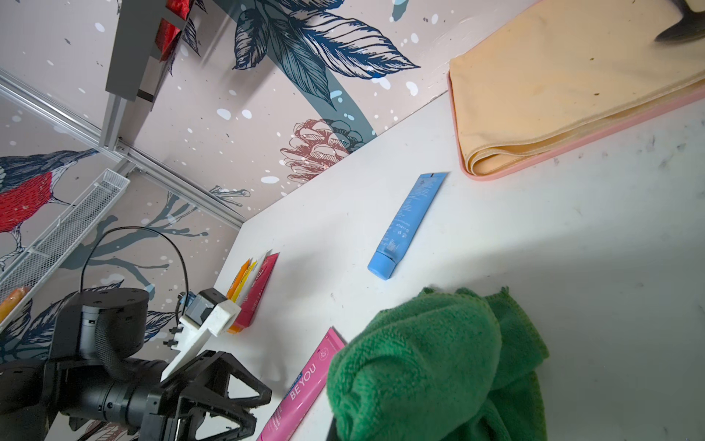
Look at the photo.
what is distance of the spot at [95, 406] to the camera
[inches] 10.1 in
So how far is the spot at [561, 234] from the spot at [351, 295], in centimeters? 23.2 cm
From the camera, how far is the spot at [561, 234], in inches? 7.9 in
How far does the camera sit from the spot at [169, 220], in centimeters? 78.1 cm
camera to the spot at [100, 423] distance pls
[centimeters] 27.1 cm
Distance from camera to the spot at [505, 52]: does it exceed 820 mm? no
